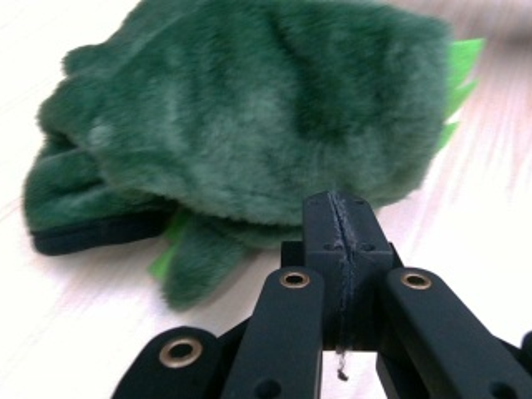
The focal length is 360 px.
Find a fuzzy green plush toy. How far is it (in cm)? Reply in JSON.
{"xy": [245, 103], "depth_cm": 11.4}
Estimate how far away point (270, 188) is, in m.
0.12
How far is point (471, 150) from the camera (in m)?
0.20
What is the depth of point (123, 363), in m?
0.13
